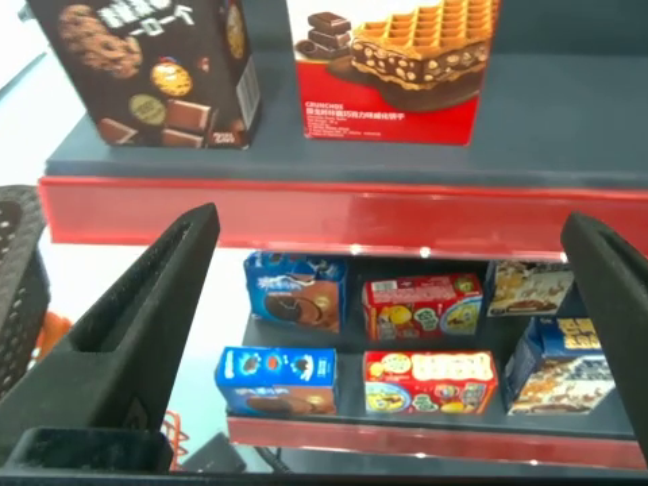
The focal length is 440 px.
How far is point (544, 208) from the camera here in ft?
0.716

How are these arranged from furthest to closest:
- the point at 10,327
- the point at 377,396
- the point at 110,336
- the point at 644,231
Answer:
the point at 377,396
the point at 10,327
the point at 644,231
the point at 110,336

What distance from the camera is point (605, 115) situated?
0.812ft

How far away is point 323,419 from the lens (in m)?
0.510

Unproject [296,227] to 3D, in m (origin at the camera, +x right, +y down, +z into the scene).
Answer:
(-0.014, -0.008, 0.237)

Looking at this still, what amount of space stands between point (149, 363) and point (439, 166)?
17.7 cm

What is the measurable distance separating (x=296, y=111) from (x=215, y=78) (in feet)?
0.192

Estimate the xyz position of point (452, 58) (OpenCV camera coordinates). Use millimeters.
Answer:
(59, -84, 198)

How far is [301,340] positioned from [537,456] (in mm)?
318

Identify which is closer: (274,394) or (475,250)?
(475,250)

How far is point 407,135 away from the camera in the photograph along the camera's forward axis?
23.1cm

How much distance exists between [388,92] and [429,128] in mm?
32

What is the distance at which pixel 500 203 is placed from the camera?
21.9cm

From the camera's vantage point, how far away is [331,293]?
0.549 m

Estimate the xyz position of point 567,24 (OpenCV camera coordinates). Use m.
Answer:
(0.181, -0.162, 0.315)

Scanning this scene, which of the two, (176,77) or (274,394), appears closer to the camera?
(176,77)

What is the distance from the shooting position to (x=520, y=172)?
0.220 meters

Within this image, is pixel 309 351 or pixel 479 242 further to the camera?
pixel 309 351

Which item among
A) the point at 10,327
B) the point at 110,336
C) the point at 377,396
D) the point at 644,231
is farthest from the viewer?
the point at 377,396

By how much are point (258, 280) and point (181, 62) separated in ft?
1.219

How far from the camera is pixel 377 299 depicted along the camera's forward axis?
1.716 ft

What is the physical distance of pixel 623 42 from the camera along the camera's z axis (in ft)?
0.974

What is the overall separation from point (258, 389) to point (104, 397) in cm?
42.7
